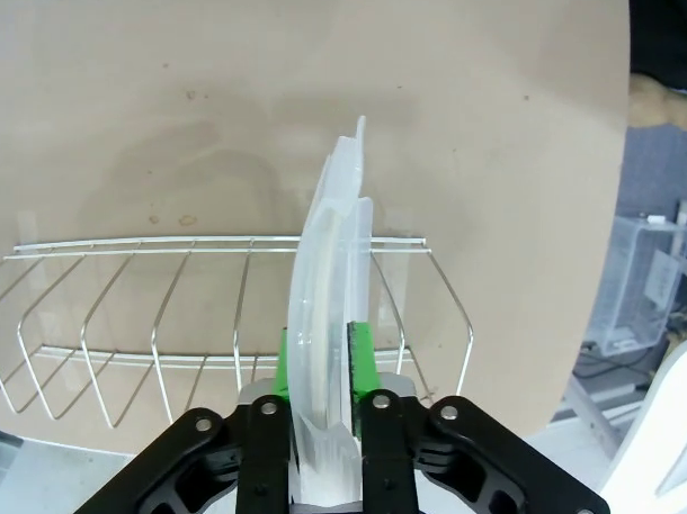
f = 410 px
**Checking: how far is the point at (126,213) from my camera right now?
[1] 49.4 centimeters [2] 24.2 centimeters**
[2] 24.2 centimeters

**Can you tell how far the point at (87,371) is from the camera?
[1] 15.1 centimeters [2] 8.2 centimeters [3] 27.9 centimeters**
[3] 27.9 centimeters

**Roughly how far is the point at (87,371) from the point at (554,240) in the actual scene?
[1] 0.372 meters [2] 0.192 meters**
[1] 0.372 meters

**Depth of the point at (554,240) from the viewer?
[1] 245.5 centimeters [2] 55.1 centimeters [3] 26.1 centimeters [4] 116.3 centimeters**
[3] 26.1 centimeters

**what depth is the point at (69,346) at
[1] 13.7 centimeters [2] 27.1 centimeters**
[2] 27.1 centimeters

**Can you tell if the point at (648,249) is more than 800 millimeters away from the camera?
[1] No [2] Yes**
[2] Yes

